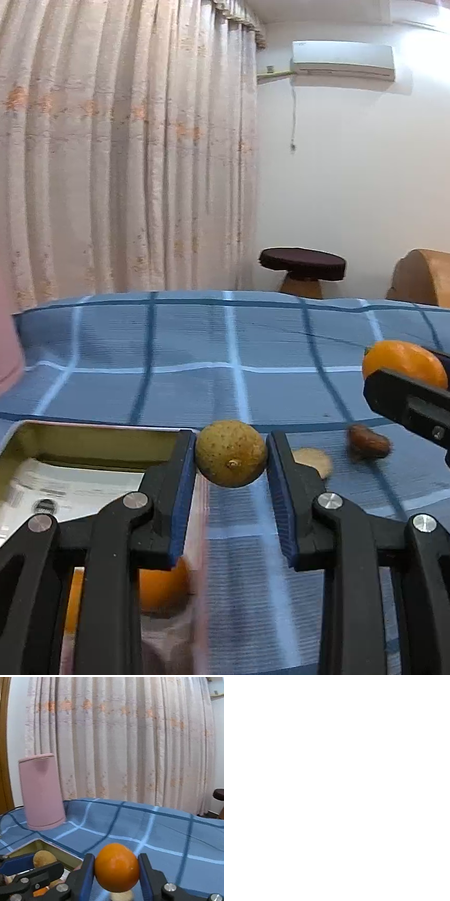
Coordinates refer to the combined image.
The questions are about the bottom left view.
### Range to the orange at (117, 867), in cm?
Roughly 9.4 centimeters.

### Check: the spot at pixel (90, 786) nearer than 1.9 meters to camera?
yep

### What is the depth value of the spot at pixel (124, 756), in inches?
Maybe 51.9 inches.

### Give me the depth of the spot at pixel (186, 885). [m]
0.211 meters from the camera.

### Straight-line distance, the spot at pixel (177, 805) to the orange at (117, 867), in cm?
192.4 centimeters

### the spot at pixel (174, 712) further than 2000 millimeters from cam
nope

